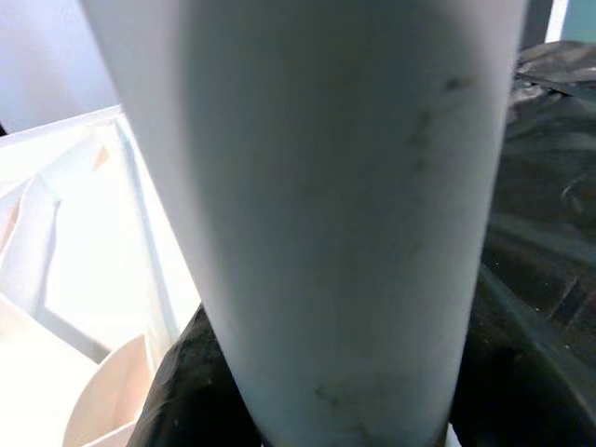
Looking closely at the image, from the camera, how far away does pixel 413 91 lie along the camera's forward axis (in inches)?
1.62

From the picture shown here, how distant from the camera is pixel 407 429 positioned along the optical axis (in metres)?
0.06

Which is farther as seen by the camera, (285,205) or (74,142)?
(74,142)

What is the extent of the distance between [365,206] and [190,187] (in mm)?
23

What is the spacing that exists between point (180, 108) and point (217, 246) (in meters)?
0.02

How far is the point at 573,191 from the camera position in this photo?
0.27 metres

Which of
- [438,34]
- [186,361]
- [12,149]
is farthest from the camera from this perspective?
[12,149]

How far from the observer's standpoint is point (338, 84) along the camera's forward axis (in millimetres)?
40

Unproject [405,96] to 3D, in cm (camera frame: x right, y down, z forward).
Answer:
(1.2, -1.3, 4.1)

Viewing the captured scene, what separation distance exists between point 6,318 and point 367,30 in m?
0.21

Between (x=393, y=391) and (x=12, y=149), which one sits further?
(x=12, y=149)

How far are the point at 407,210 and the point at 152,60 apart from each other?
1.40 inches

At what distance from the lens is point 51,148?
1.130 feet

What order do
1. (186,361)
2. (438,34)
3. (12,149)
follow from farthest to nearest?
(12,149) > (186,361) > (438,34)

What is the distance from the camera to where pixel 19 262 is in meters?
0.22

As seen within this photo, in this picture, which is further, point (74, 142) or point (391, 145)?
point (74, 142)

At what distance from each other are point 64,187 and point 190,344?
0.28 metres

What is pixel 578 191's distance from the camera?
271 millimetres

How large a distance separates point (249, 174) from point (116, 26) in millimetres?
24

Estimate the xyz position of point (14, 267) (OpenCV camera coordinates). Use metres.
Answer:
(-0.161, 0.028, 0.211)

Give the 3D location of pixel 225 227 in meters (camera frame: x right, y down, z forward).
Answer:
(-0.010, 0.001, 0.050)

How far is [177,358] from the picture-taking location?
0.06 m

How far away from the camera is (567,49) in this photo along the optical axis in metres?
0.49
